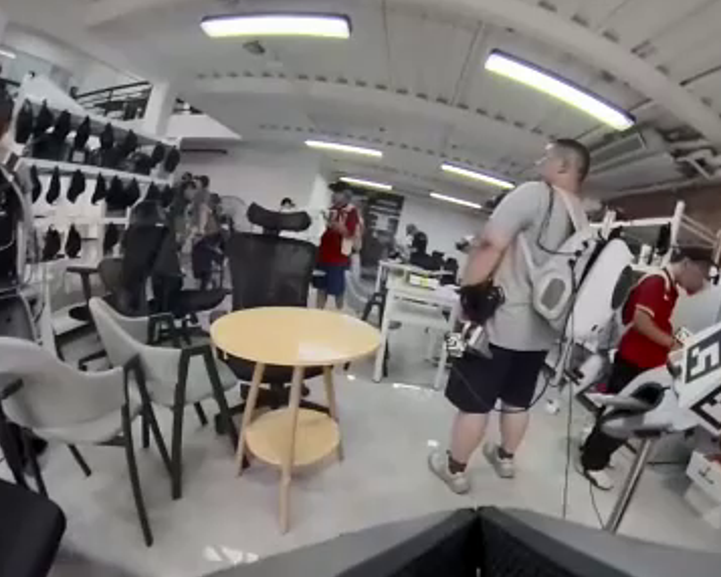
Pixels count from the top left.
Check which of the wooden table located at (293, 343) and point (509, 414) is farther from the camera.
[A] point (509, 414)
[B] the wooden table located at (293, 343)
A
How far from point (350, 323) is the wooden table located at (293, 343)?
[A] 0.10 m
[B] 0.06 m
[C] 0.35 m
[D] 0.19 m
C
whether point (247, 473) is farther from the viewer than point (217, 168)
[A] No
[B] Yes
A
Does point (350, 323) lie farther from the camera than point (701, 222)?
[A] No
[B] Yes
A
what depth is point (463, 467) at
[A] 7.47 m
[B] 2.22 m
[C] 4.07 m
[D] 1.21 m
D
the depth at point (374, 200)?
[A] 5.41 m
[B] 2.51 m
[C] 7.94 m
[D] 3.68 m
A
Checking: how far is point (701, 222) from point (374, 200)?
[A] 4.65 m
[B] 8.75 m
A
Find the real distance, not the image one, between point (247, 473) and point (509, 414).
[A] 4.58 m
[B] 2.43 m
[C] 1.29 m
C
